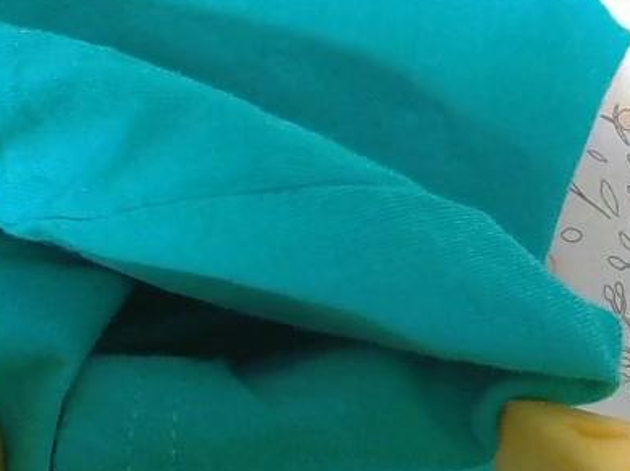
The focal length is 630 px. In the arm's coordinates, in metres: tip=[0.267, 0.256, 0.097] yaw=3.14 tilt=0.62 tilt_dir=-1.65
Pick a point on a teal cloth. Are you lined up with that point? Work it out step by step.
Teal cloth: pixel (142, 162)
Going straight down, the gripper lands at: (250, 434)
Error right in the picture ≈ -0.014 m
Error up in the picture ≈ 0.038 m
Picture right, in the arm's axes = (cos(yaw), sin(yaw)) = (cos(3.14), sin(3.14)) = (-1.000, 0.002)
Picture up, in the arm's axes = (-sin(yaw), cos(yaw)) = (-0.002, -1.000)
Move = error right · picture right + error up · picture up = -0.014 · (-1.000, 0.002) + 0.038 · (-0.002, -1.000) = (0.014, -0.038) m
Goal = tip + move = (0.267, 0.256) + (0.014, -0.038) = (0.281, 0.218) m
Length of the move = √(0.014² + (-0.038)²) = 0.040 m
Lined up (within 0.02 m)? 0.040 ≥ 0.02, so no
